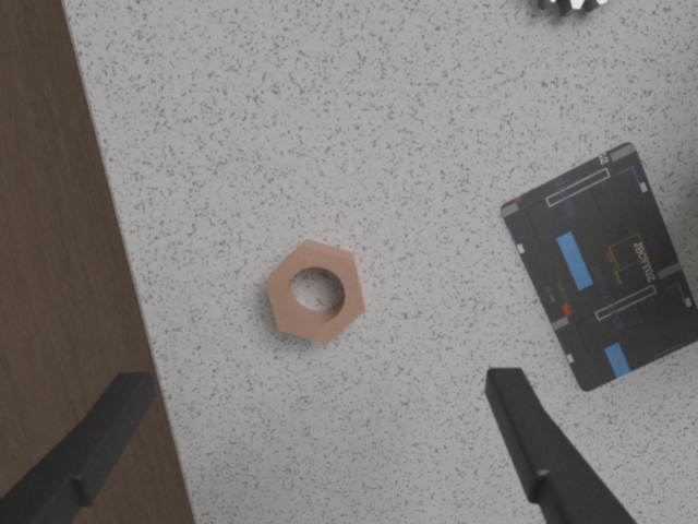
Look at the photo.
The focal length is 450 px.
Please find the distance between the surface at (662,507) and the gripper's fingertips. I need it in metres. 0.184m.
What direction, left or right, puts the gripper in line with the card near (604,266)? Right.
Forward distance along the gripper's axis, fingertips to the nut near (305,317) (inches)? 2.2in.
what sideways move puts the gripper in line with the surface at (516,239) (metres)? 0.070m to the right.
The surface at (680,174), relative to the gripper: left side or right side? Right.
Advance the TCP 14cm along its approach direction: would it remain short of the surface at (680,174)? No.
